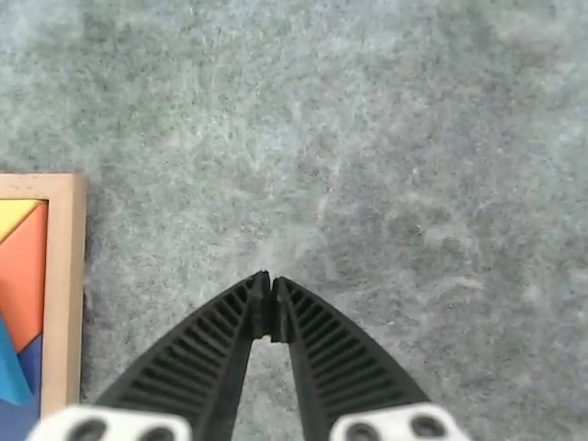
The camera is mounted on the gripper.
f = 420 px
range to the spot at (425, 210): 0.152 m.
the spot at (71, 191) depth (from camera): 0.159 m.
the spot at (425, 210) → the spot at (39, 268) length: 0.146 m.
